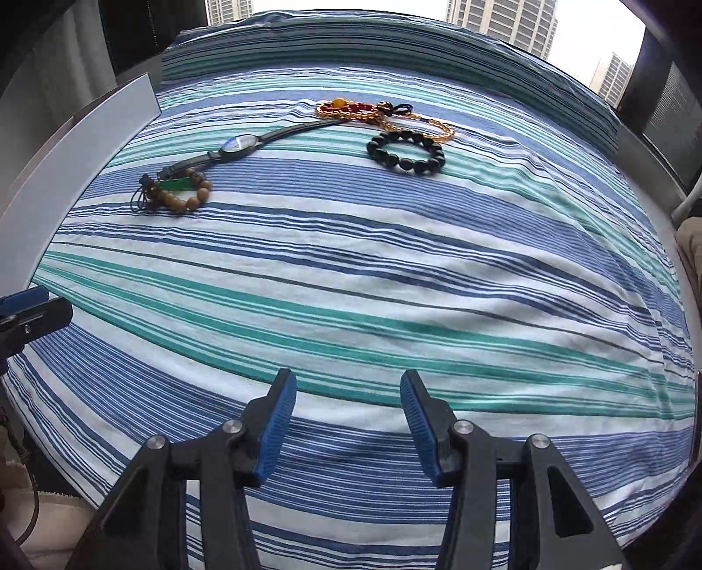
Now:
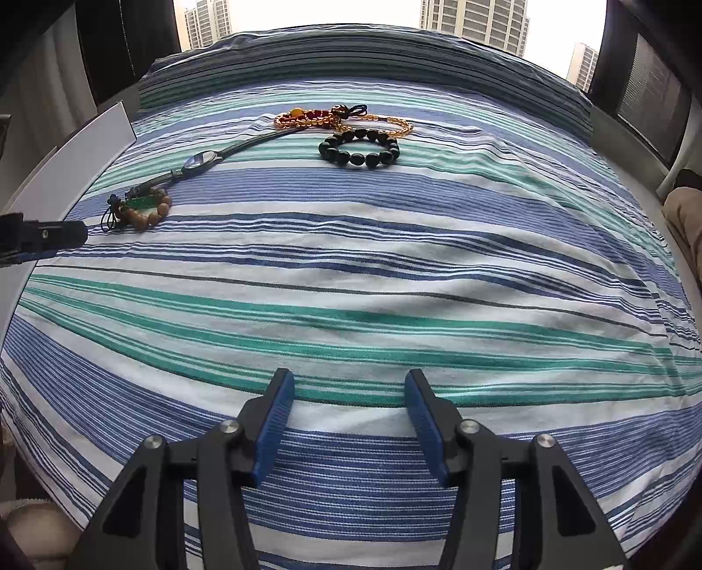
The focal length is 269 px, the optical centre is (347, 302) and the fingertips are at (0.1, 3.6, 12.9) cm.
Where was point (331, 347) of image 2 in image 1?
[389, 354]
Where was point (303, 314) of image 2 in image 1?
[363, 321]
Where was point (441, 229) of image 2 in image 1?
[484, 247]
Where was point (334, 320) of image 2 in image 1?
[392, 329]
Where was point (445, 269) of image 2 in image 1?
[486, 287]
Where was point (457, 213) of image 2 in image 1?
[498, 231]
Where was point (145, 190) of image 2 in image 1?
[180, 172]
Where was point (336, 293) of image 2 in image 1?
[392, 303]
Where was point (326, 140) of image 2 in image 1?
[373, 139]
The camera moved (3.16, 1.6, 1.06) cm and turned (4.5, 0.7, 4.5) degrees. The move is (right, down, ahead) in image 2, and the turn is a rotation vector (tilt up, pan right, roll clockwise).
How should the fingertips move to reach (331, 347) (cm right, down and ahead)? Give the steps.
In image 1: (389, 354)
Lens distortion: small
Corrected for the turn = (389, 354) rotated by (-4.5, -0.7, -4.5) degrees = (391, 373)
Shift in x = 391 - 331 = 60 px
Pixels from centre = 391 - 347 = 44 px
Depth = (focal length * move right - pixels from centre * move ahead) / shift = (269 * 3.16 - 44 * 1.06) / 60 = (850.04 - 46.64) / 60 = 803.4 / 60 = 13.4 cm
Right of the camera = (x - centre x) * depth / focal length = (331 - 347) * 13.4 / 269 = -0.8 cm
Down from the camera = (y - centre y) * depth / focal length = (347 - 302) * 13.4 / 269 = 2.2 cm
From the fingertips = (right, down, depth) - fingertips = (-0.8, 2.2, 13.4) - (0.1, 3.6, 12.9) = (-0.9, -1.4, 0.5) cm
If I closed now, would that point be between the fingertips? maybe
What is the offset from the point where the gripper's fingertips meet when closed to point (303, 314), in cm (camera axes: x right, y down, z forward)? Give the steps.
In image 1: (363, 321)
Lens distortion: small
Corrected for the turn = (363, 321) rotated by (-4.5, -0.7, -4.5) degrees = (362, 341)
Shift in x = 362 - 303 = 59 px
Pixels from centre = 362 - 347 = 15 px
Depth = (focal length * move right - pixels from centre * move ahead) / shift = (269 * 3.16 - 15 * 1.06) / 59 = (850.04 - 15.9) / 59 = 834.14 / 59 = 14.1 cm
Right of the camera = (x - centre x) * depth / focal length = (303 - 347) * 14.1 / 269 = -2.3 cm
Down from the camera = (y - centre y) * depth / focal length = (314 - 302) * 14.1 / 269 = 0.6 cm
From the fingertips = (right, down, depth) - fingertips = (-2.3, 0.6, 14.1) - (0.1, 3.6, 12.9) = (-2.4, -3.0, 1.2) cm
If I closed now, would that point be between the fingertips? no
